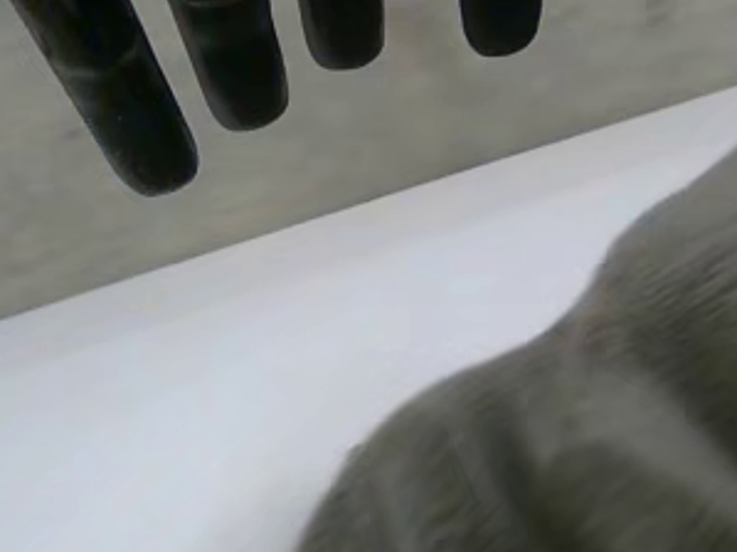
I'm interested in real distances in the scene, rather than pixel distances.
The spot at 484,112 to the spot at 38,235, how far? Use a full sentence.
As the crow flies, the spot at 484,112 to the spot at 38,235 is 31.6 centimeters.
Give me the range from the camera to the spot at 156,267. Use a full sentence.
The distance from the camera to the spot at 156,267 is 70.0 centimeters.
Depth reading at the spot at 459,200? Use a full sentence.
Seen from the camera, the spot at 459,200 lies at a depth of 62.7 centimeters.
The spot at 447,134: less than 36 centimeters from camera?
No.
